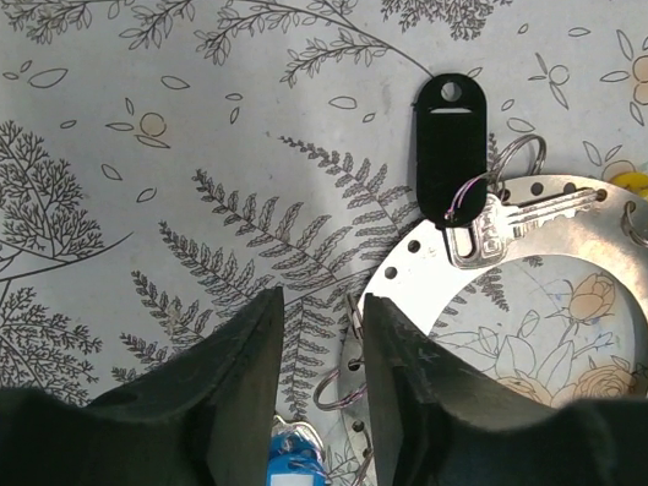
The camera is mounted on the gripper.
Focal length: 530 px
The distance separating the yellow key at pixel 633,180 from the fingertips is 0.120 meters.
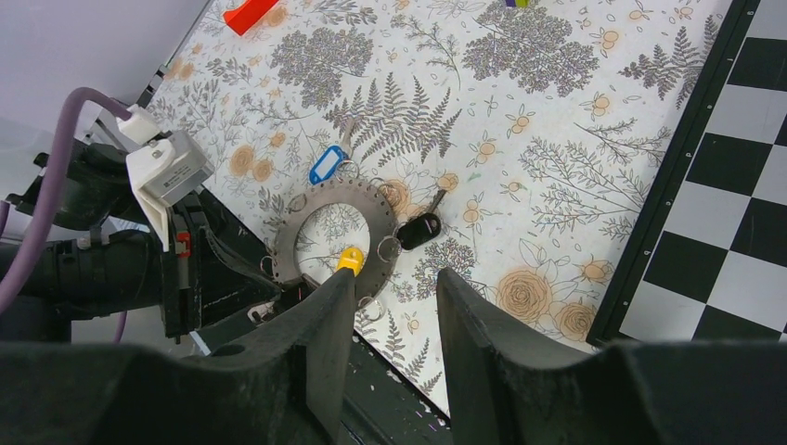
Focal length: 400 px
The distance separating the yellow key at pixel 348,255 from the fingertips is 0.234 meters.
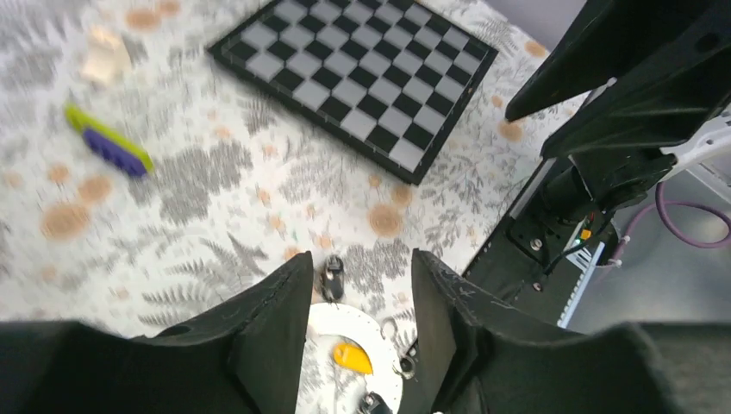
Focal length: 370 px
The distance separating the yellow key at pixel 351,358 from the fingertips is 0.249 meters.
